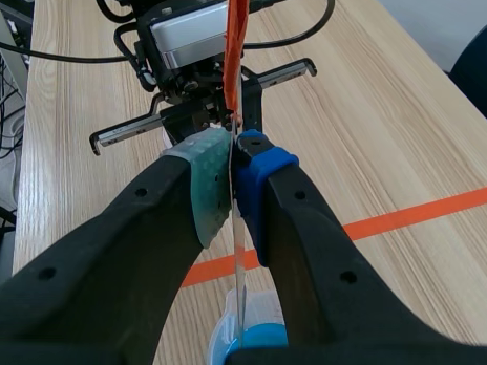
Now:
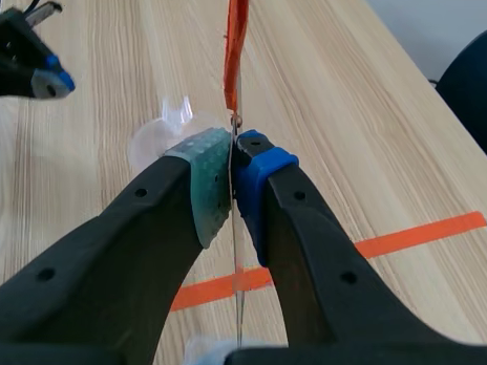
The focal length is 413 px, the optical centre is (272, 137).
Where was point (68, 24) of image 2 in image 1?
[98, 26]
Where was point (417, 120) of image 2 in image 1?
[431, 104]
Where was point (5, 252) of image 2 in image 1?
[51, 230]
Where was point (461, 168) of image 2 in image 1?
[476, 147]
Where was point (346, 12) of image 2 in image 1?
[358, 9]
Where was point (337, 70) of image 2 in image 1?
[352, 62]
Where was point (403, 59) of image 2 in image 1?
[415, 50]
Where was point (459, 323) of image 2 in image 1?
[482, 287]
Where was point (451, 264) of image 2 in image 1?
[472, 234]
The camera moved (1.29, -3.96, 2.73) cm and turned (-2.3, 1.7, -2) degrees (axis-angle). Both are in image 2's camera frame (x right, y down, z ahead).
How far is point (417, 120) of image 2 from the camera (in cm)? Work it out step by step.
Same point in image 1: (431, 104)
Lens distortion: small
Without the rotation = (431, 104) rotated by (2.3, -1.7, 2) degrees = (419, 93)
Disparity in y = 93 - 120 = -27 px
Pixels from centre = 93 - 137 = -44 px
Depth = (focal length · move down - pixels from centre · move ahead) / disparity = (413 · (-3.96) - (-44) · 2.73) / (-27) = (-1635.48 - (-120.12)) / (-27) = -1515.36 / (-27) = 56.1 cm
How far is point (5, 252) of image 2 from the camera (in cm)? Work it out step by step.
Same point in image 1: (51, 230)
Lens distortion: small
Without the rotation = (51, 230) rotated by (2.3, -1.7, 2) degrees = (34, 206)
Disparity in y = 206 - 252 = -46 px
Pixels from centre = 206 - 137 = 69 px
Depth = (focal length · move down - pixels from centre · move ahead) / disparity = (413 · (-3.96) - 69 · 2.73) / (-46) = (-1635.48 - 188.37) / (-46) = -1823.85 / (-46) = 39.6 cm
